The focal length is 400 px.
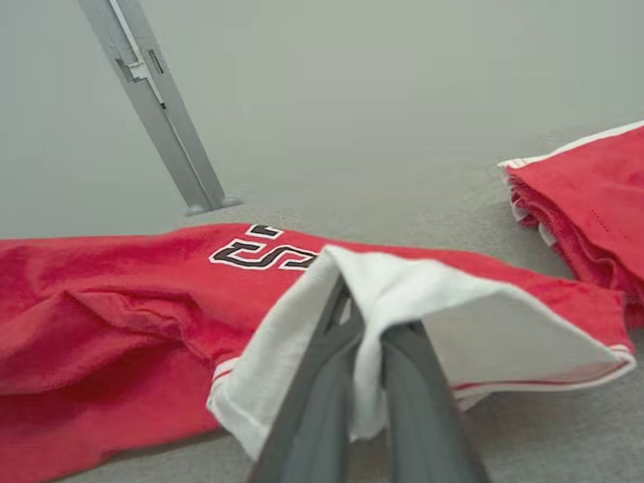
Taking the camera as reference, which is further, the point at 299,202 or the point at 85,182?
the point at 85,182

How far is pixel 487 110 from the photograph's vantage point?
2.256ft

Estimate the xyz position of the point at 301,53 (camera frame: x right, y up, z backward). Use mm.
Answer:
(-31, 293, -627)

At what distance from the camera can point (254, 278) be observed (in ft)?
0.744

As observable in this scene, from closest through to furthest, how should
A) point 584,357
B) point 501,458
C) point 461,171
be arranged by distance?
1. point 584,357
2. point 501,458
3. point 461,171

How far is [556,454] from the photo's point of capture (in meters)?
0.152

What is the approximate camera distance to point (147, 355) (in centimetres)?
21.3

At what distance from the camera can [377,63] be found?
2.095ft

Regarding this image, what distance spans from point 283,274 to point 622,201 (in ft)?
0.598

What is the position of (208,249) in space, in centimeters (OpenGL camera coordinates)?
(-7.0, -0.5, -25.5)

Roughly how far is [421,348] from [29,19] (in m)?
0.758

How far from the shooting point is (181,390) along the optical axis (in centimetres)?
20.3

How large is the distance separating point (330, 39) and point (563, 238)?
1.756 feet

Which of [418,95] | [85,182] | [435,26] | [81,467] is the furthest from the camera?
[85,182]

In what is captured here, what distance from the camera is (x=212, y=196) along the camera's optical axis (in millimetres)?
758

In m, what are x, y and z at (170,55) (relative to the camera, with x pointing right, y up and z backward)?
(-0.230, 0.283, -0.623)

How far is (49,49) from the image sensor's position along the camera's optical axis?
0.612m

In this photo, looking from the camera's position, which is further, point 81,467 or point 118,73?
point 118,73

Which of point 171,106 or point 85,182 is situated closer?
point 171,106

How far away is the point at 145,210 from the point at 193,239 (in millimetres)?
568

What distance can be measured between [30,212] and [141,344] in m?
0.711

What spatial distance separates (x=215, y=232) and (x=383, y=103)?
501 mm

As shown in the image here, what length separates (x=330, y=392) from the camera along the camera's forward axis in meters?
0.068
